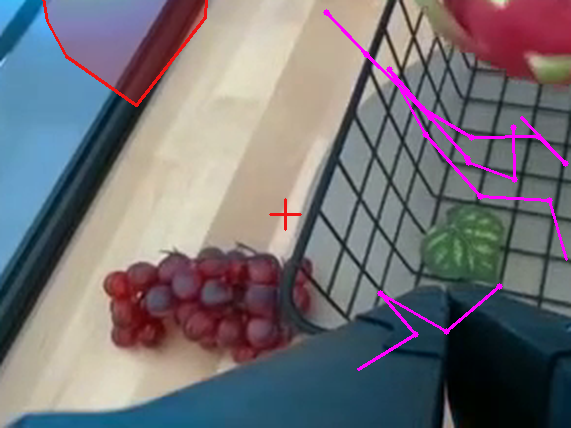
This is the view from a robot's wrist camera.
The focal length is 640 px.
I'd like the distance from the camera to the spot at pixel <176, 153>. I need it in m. 0.507 metres
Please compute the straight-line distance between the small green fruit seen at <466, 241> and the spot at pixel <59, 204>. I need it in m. 0.295 metres
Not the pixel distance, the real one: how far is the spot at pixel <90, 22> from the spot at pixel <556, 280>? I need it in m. 1.729 metres
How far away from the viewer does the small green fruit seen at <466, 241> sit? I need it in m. 0.387 metres
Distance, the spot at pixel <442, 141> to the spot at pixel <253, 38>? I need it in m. 0.197 metres
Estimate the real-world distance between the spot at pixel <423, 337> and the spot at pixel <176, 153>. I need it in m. 0.453 metres
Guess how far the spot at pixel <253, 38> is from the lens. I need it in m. 0.548 metres
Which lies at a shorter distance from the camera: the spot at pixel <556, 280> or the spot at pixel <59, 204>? the spot at pixel <556, 280>
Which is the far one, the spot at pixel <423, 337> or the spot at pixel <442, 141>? the spot at pixel <442, 141>
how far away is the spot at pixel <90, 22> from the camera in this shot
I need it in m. 1.850 metres
